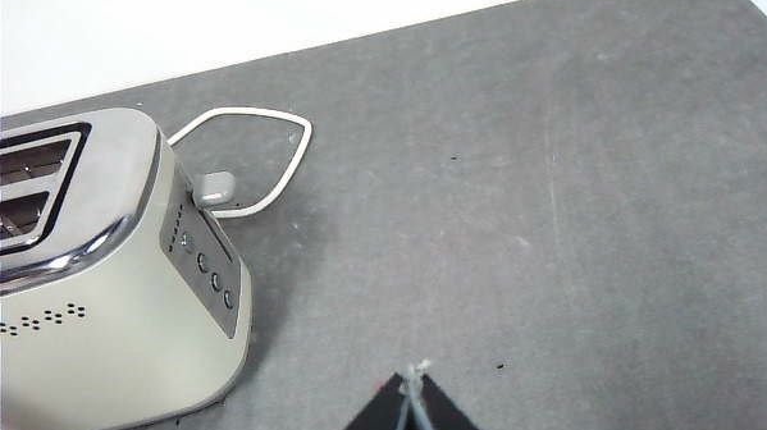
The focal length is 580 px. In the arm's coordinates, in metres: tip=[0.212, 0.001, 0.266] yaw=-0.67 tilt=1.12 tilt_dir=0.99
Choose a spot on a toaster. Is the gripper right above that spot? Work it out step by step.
Toaster: pixel (104, 301)
Going straight down, the gripper lands: below the image
Offset right in the image ≈ -0.198 m
Offset up in the image ≈ 0.138 m
Image right, in the arm's axes = (cos(yaw), sin(yaw)) = (cos(-0.67), sin(-0.67)) = (0.784, -0.621)
Image up, in the arm's axes = (-sin(yaw), cos(yaw)) = (0.621, 0.784)
Move = offset right × image right + offset up × image up = -0.198 × (0.784, -0.621) + 0.138 × (0.621, 0.784) = (-0.070, 0.231) m
Target = tip + move = (0.212, 0.001) + (-0.070, 0.231) = (0.142, 0.232) m
Distance to move = √((-0.070)² + 0.231²) = 0.241 m
Lined up (within 0.02 m)? 0.241 ≥ 0.02, so no
